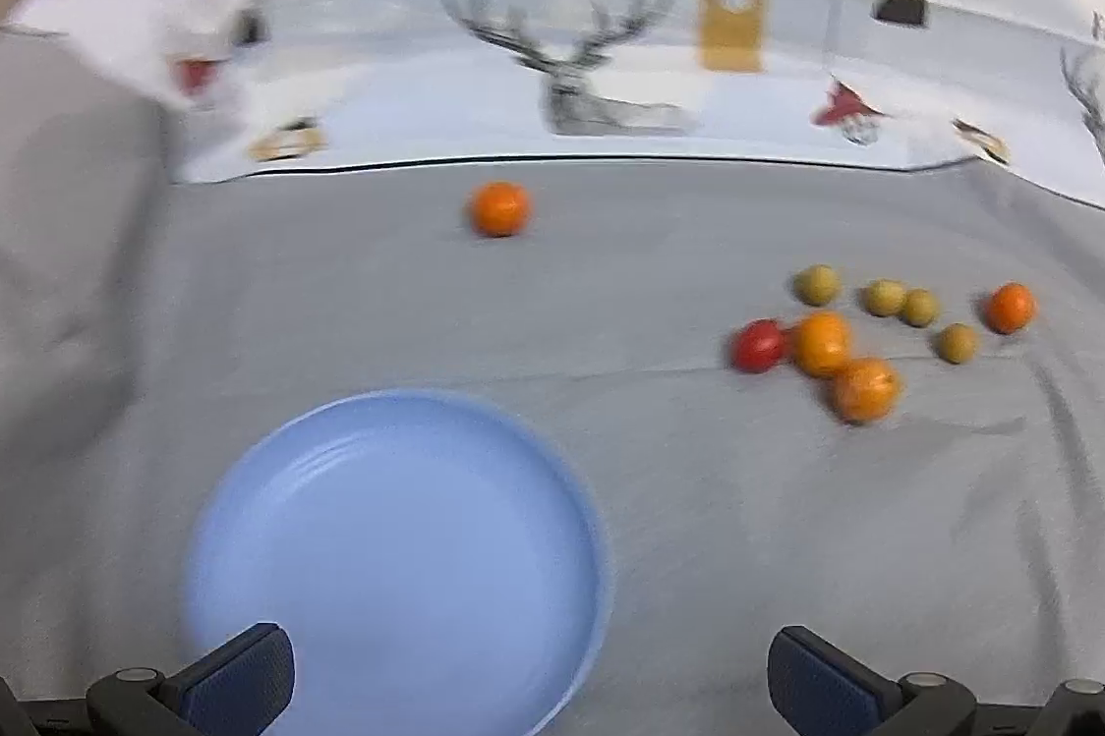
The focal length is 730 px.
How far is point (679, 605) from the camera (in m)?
0.341
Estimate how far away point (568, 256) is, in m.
0.461
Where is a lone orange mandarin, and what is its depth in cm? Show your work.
Location: (500, 209)
Edges: (466, 209), (531, 209)
Apparent size = 531 - 466 = 65 px
True size ~ 4.3 cm
Distance = focal length * true size / apparent size = 730 * 4.3 / 65 = 48.3 cm
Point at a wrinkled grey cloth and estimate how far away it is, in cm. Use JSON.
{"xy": [410, 311], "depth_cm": 43.5}
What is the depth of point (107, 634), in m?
0.314
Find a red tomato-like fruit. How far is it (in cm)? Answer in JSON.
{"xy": [759, 345], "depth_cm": 40.4}
